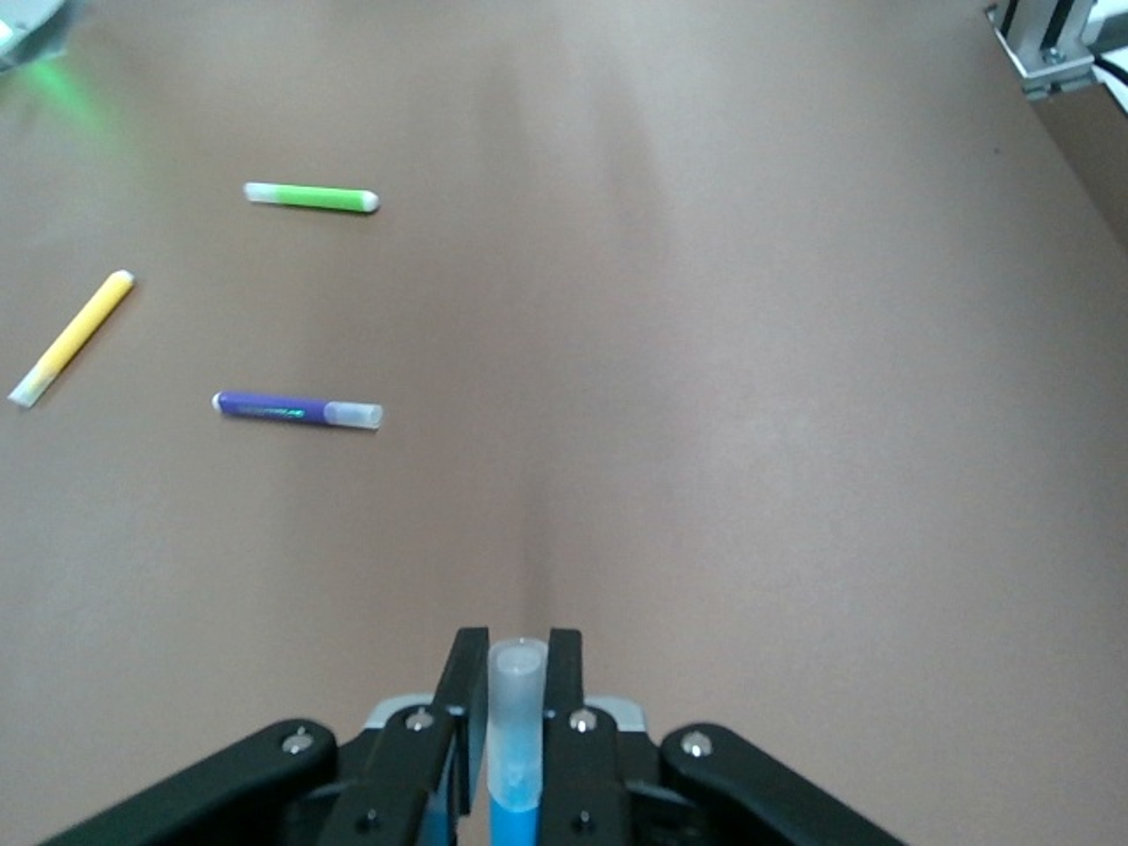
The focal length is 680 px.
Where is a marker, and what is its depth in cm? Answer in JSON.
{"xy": [118, 282], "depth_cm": 56.8}
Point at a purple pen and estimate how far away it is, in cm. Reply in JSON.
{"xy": [300, 409], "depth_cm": 45.6}
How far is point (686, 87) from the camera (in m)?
0.506
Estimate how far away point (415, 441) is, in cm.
43.0
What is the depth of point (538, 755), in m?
0.150
